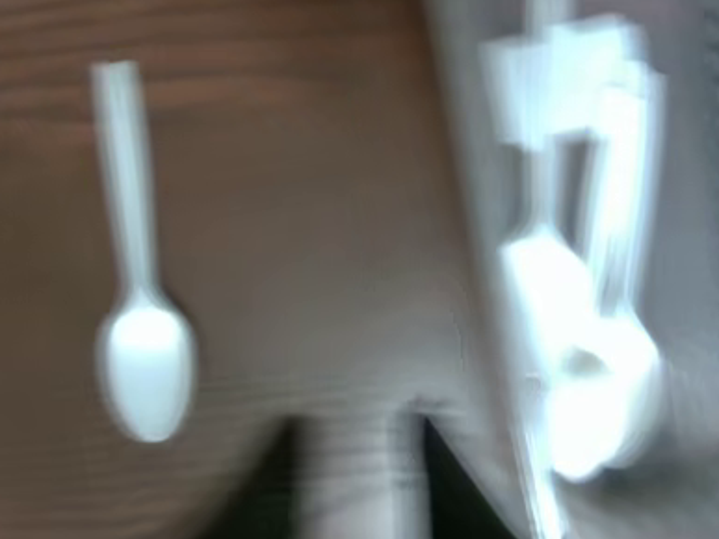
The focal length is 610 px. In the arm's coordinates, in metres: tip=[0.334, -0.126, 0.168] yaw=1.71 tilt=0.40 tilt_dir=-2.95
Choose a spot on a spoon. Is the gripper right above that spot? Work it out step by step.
Spoon: pixel (147, 339)
Spot straight below the gripper: (357, 282)
Gap right in the image: about -0.097 m
Gap up in the image: about -0.028 m
Image right, in the arm's axes = (cos(yaw), sin(yaw)) = (cos(1.71), sin(1.71)) = (-0.139, 0.990)
Image up, in the arm's axes = (-sin(yaw), cos(yaw)) = (-0.990, -0.139)
Move = gap right * image right + gap up * image up = -0.097 * (-0.139, 0.990) + (-0.028) * (-0.990, -0.139) = (0.041, -0.092) m
Target = tip + move = (0.334, -0.126) + (0.041, -0.092) = (0.375, -0.218) m
Distance to move = sqrt(0.041^2 + (-0.092)^2) = 0.101 m
Lined up (within 0.02 m)? 0.101 >= 0.02, so no
